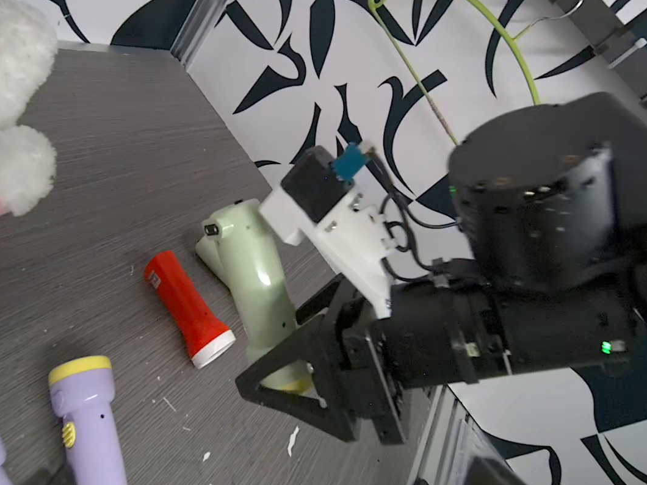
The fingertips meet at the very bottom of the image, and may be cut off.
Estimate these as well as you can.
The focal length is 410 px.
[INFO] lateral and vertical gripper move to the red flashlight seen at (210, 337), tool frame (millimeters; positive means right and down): [-53, 166]
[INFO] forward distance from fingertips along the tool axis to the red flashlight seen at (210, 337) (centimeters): 27
